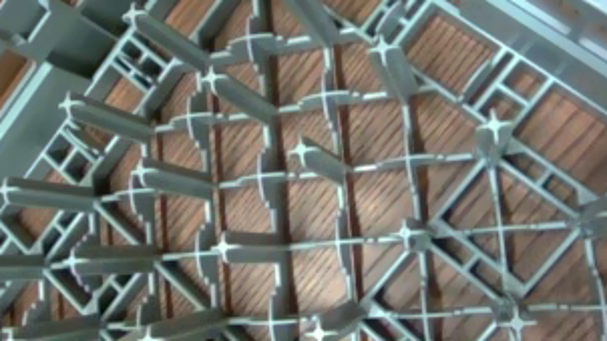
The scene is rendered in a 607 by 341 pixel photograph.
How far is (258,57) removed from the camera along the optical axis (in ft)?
1.182

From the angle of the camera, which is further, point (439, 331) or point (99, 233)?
point (99, 233)

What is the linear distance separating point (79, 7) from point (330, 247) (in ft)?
0.608

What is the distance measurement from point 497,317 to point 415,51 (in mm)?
139

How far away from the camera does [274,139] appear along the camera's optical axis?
1.183 feet

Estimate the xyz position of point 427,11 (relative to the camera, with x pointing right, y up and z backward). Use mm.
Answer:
(62, 81, -342)

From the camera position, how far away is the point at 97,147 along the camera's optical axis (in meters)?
0.375

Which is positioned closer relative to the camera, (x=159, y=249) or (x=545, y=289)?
(x=545, y=289)

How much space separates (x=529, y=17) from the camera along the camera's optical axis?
288mm

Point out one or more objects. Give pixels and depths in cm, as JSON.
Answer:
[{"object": "rack", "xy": [396, 227], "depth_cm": 34.0}]

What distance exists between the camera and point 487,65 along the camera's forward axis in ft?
1.101

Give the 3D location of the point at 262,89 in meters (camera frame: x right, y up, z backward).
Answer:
(-0.024, 0.045, -0.362)

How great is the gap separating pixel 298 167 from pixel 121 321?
13.3cm

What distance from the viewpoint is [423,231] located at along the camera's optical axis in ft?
1.081

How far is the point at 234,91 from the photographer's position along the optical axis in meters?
0.349

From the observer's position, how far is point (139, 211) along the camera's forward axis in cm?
36.5

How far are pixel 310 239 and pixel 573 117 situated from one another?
0.141 m
